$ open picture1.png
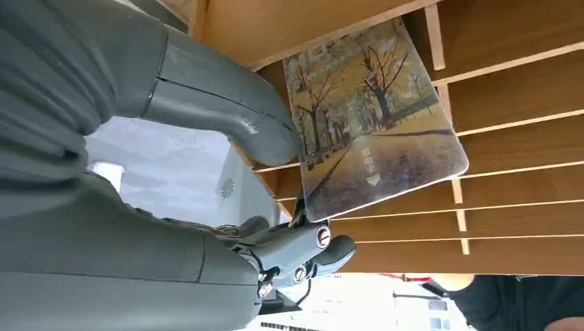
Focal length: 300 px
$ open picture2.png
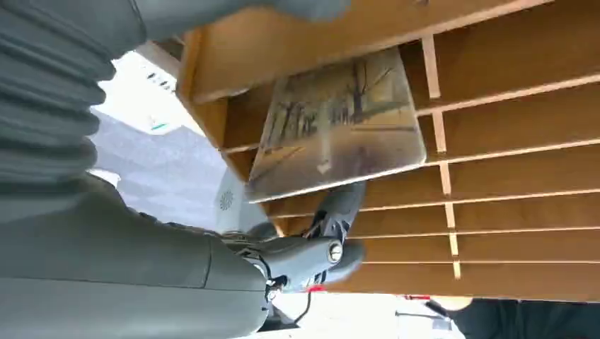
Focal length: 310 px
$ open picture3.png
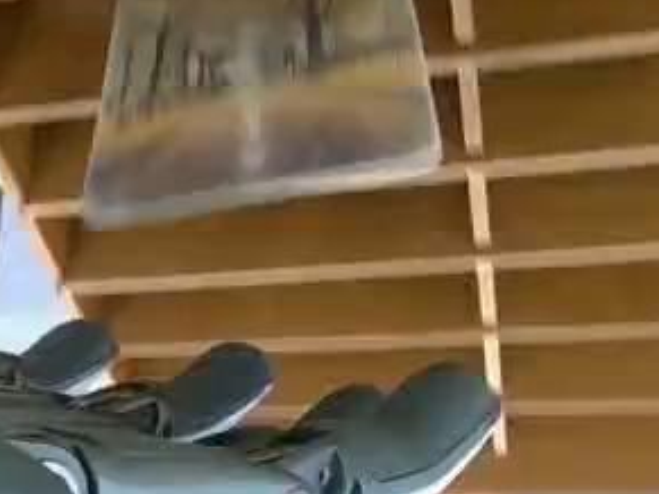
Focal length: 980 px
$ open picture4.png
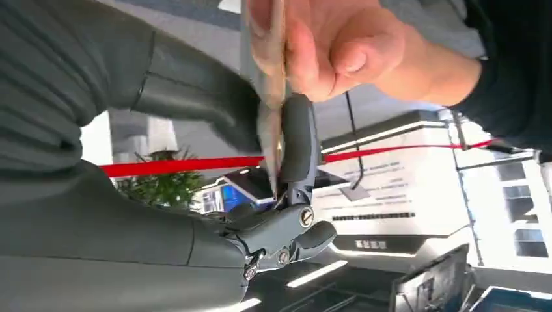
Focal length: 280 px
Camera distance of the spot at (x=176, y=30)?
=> 163.9cm
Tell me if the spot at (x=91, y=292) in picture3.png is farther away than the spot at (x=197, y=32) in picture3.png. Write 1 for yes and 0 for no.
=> 1
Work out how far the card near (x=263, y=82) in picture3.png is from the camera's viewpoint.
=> 15.3cm
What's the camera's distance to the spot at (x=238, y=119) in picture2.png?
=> 14.6cm
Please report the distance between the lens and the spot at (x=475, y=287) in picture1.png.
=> 67.4cm
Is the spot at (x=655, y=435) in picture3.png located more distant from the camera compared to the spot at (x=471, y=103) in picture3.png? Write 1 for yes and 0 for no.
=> 1
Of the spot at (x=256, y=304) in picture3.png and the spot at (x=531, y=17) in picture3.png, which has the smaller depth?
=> the spot at (x=531, y=17) in picture3.png
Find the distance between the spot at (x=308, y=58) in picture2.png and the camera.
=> 10.4cm
